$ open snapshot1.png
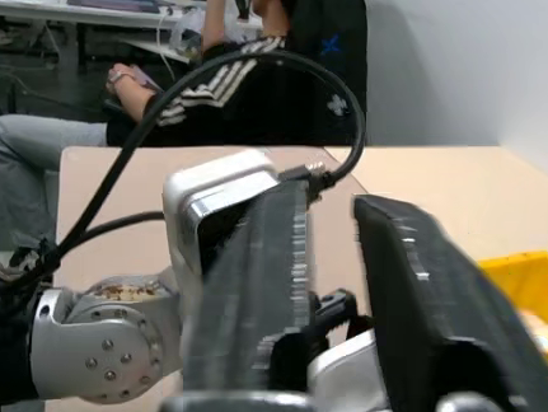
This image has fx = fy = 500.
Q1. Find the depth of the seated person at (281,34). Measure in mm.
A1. 1158 mm

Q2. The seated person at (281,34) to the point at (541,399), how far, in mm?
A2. 1182 mm

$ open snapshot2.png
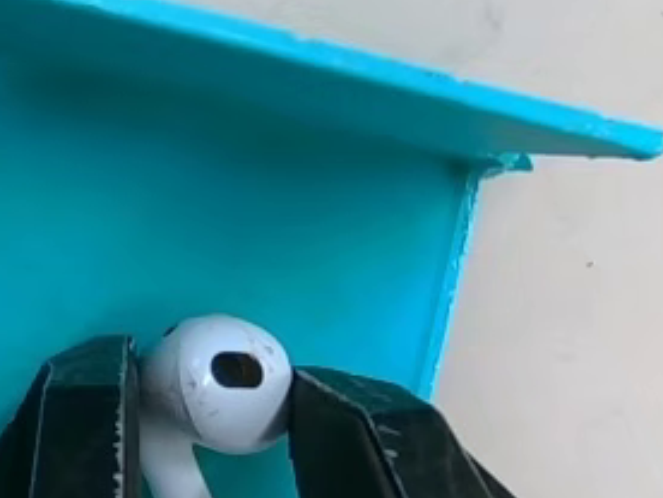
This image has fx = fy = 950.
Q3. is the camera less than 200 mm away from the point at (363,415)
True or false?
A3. true

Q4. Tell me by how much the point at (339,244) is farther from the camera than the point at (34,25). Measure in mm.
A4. 33 mm

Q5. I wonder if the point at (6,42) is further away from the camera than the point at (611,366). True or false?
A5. false

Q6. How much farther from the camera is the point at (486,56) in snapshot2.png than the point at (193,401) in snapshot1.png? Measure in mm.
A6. 66 mm

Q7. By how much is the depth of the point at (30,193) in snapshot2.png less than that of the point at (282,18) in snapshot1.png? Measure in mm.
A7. 1041 mm

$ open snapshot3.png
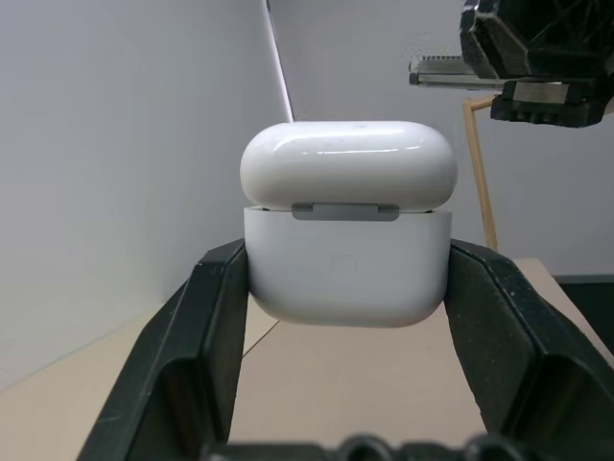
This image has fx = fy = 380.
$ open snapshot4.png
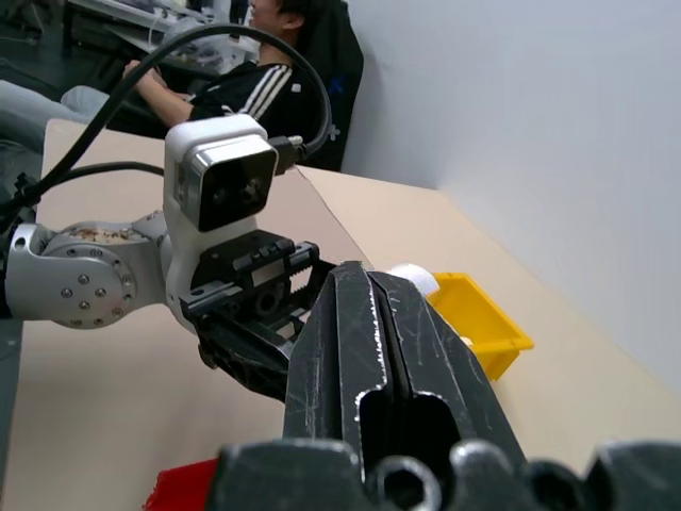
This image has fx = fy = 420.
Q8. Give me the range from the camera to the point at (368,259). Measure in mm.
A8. 595 mm

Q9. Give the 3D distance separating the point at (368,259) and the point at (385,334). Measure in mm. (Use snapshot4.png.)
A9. 527 mm

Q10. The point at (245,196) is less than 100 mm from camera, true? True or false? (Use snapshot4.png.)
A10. false

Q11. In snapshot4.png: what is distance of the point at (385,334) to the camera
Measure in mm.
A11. 70 mm

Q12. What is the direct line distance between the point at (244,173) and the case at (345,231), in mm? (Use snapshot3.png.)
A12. 26 mm

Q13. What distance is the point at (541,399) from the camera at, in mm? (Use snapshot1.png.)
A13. 56 mm

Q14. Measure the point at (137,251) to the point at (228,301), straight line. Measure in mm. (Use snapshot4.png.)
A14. 88 mm

